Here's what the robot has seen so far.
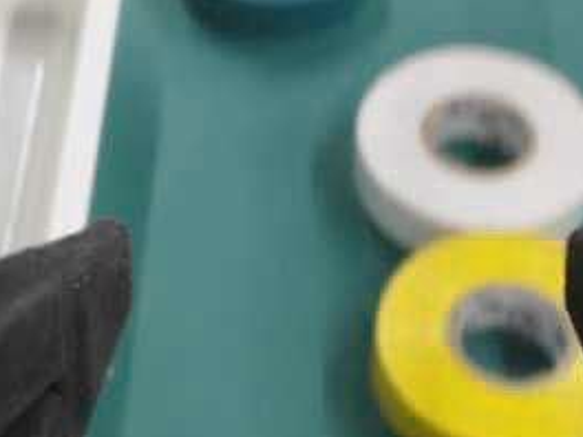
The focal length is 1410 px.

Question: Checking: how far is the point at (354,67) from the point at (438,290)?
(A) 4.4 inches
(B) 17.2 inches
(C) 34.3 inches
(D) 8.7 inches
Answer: (A) 4.4 inches

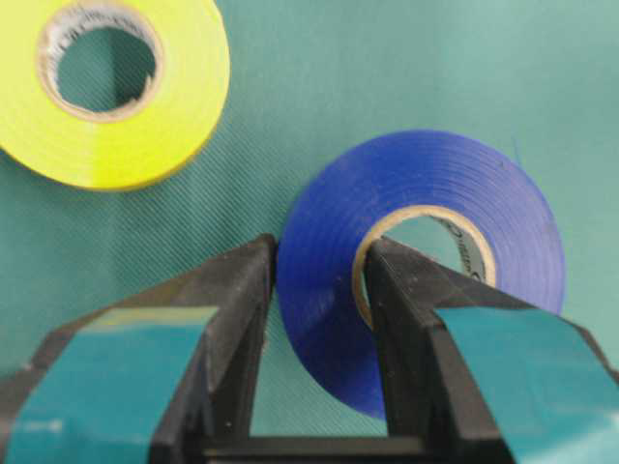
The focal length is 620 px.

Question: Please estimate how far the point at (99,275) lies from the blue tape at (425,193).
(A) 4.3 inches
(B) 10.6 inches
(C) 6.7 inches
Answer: (A) 4.3 inches

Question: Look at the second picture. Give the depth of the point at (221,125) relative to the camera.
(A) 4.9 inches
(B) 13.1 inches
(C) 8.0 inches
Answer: (C) 8.0 inches

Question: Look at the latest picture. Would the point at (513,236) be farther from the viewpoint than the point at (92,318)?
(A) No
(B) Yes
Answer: (B) Yes

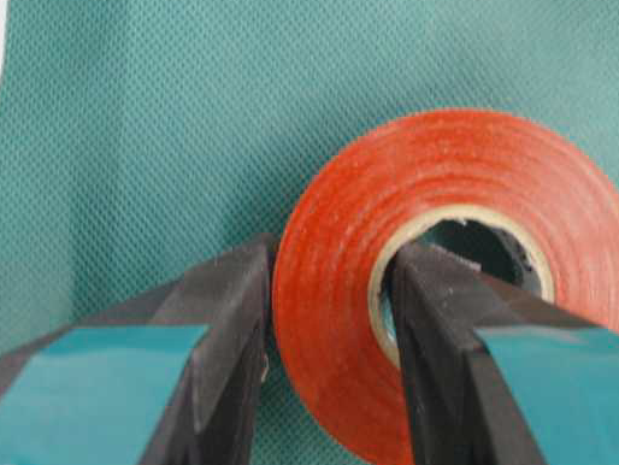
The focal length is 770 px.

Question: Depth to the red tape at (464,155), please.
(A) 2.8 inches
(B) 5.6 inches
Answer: (B) 5.6 inches

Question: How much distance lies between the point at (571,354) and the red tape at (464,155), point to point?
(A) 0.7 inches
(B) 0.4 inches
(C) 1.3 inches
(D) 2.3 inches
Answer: (D) 2.3 inches

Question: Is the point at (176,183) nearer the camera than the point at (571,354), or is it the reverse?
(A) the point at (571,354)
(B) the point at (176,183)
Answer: (A) the point at (571,354)

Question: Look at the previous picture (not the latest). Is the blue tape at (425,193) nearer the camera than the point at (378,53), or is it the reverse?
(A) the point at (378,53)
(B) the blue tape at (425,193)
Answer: (B) the blue tape at (425,193)

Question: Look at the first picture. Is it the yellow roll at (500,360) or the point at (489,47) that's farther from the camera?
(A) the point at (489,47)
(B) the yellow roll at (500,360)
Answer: (A) the point at (489,47)

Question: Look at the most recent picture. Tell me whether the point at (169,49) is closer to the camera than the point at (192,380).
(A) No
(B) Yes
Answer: (A) No

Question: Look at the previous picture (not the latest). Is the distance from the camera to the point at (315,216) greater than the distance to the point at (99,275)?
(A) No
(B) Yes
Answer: (A) No

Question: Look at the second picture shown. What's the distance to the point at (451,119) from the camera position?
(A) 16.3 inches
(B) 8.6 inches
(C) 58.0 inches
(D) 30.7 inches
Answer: (B) 8.6 inches

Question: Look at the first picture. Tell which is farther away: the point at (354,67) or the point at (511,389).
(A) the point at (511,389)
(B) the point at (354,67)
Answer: (B) the point at (354,67)

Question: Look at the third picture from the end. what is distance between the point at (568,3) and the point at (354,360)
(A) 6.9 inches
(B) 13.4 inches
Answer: (A) 6.9 inches

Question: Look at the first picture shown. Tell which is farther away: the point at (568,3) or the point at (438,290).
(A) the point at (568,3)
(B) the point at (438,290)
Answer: (A) the point at (568,3)

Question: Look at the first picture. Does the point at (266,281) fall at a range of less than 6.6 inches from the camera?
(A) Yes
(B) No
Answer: (B) No

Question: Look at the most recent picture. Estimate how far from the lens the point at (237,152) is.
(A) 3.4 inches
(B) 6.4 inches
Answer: (B) 6.4 inches

